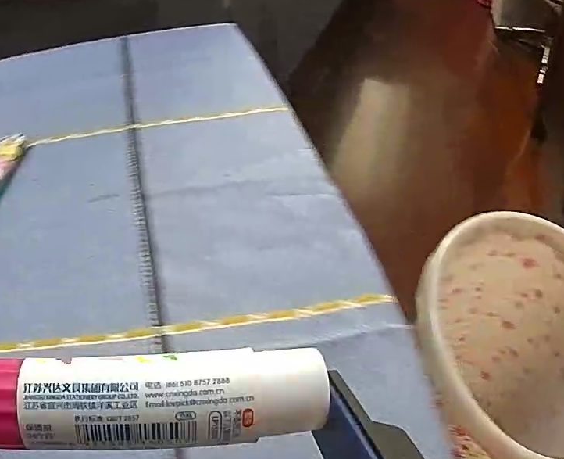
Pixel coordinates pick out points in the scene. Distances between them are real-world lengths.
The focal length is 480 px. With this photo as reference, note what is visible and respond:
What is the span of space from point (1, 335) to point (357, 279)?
0.169 meters

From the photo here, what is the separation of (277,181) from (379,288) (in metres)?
0.086

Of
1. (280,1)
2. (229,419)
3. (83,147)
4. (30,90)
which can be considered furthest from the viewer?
(280,1)

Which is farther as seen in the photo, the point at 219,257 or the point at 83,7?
the point at 83,7

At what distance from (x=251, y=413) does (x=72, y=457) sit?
10.1 cm

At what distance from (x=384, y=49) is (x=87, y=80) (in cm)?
140.0

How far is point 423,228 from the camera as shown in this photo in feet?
3.251

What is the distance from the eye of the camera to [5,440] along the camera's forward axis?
0.276 ft

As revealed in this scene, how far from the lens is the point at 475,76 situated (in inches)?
59.15

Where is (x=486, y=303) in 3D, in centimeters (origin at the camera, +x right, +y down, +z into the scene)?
(21.7, 7.2, 46.4)

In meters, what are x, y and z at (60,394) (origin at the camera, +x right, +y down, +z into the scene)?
(-0.046, 0.036, 0.091)

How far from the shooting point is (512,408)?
0.489 metres

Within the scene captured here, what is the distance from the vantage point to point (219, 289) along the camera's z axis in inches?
8.55

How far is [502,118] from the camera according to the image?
133.9 cm

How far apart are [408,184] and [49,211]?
94.3cm

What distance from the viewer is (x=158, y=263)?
0.736 feet

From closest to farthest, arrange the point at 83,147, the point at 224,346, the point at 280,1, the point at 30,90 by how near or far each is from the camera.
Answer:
the point at 224,346, the point at 83,147, the point at 30,90, the point at 280,1

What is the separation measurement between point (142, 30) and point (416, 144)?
0.866m

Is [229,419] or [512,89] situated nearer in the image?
[229,419]

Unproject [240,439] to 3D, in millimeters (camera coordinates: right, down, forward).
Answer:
(-7, 47, 102)

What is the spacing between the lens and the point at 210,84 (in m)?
0.343

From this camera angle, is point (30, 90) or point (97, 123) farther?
point (30, 90)

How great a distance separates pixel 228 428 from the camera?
10.0 cm
